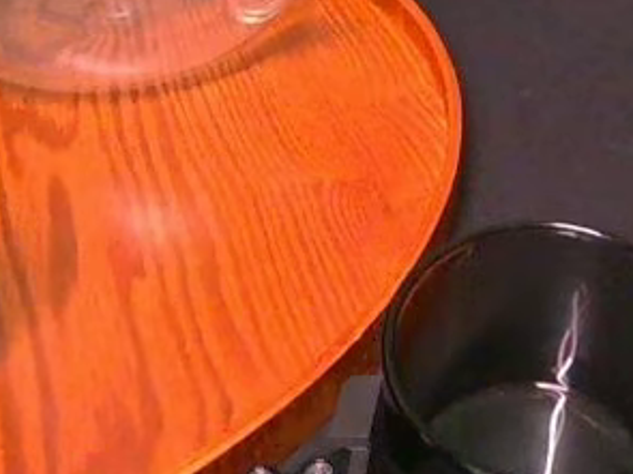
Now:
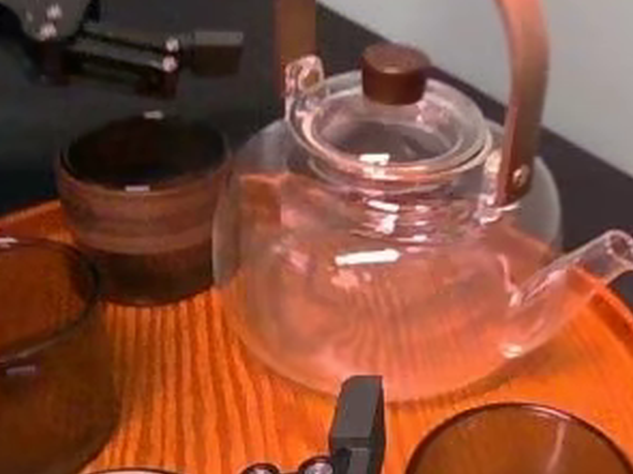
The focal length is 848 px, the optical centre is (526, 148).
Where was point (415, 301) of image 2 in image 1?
out of view
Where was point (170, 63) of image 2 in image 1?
out of view
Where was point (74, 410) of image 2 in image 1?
out of view
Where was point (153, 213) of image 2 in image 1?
out of view
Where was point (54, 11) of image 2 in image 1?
out of view
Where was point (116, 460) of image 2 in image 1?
out of view
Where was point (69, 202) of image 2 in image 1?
out of view
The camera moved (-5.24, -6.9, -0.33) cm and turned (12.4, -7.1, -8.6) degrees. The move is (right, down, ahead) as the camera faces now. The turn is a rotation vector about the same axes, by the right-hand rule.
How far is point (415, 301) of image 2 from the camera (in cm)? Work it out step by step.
Match in image 1: out of view, so can't triangulate
Estimated depth ≈ 30.8 cm
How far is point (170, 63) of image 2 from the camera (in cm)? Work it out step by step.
Match in image 1: out of view, so can't triangulate
Estimated depth ≈ 32.3 cm
